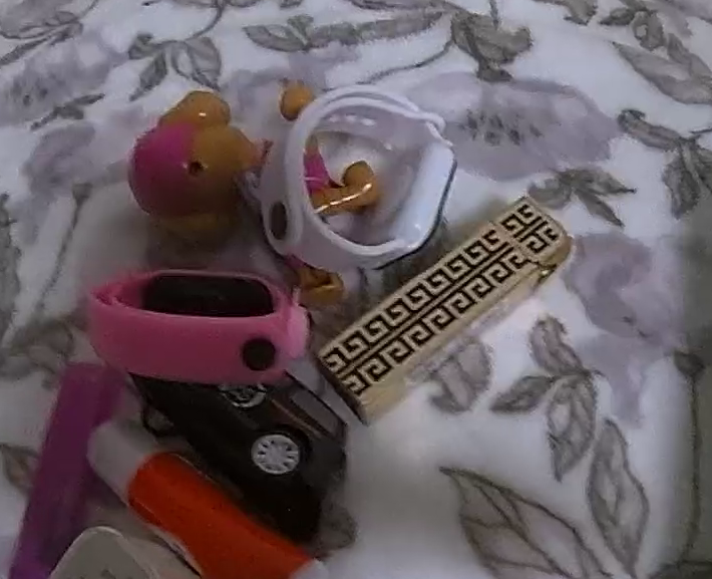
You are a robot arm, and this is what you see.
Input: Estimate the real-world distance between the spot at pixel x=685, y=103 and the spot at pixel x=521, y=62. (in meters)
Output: About 0.065 m apart.
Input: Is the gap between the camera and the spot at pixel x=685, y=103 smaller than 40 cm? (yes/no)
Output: yes
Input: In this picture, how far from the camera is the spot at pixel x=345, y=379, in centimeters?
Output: Depth: 15.4 cm.
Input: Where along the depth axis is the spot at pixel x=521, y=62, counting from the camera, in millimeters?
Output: Roughly 228 mm from the viewpoint.
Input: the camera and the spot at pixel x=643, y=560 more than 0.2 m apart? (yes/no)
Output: no
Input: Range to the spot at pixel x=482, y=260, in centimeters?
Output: About 16.9 cm from the camera.
